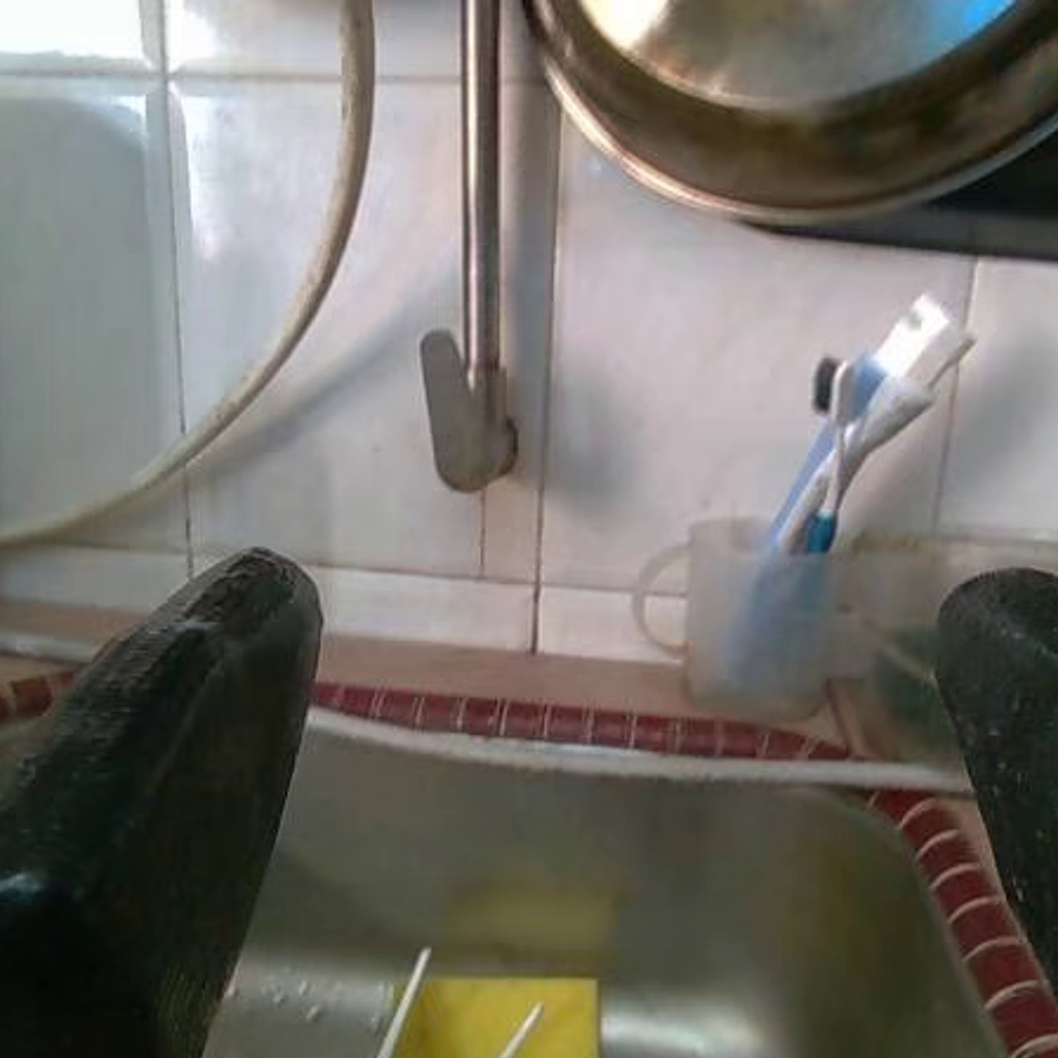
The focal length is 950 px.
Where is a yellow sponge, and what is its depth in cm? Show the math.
Location: (463, 1019)
Opposite edges: (397, 1054), (597, 1054)
Size in the image = 597 - 397 = 200 px
Actual size ≈ 8.5 cm
Distance = focal length · actual size / size in the image = 950 · 8.5 / 200 = 40.4 cm
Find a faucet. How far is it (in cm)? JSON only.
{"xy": [474, 434], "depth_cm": 40.1}
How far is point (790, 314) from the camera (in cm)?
44.1
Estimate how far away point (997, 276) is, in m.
0.427
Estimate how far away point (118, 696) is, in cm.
6.8
